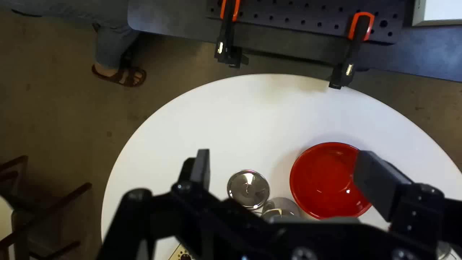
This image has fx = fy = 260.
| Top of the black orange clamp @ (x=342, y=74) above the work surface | 10.8 centimetres. |
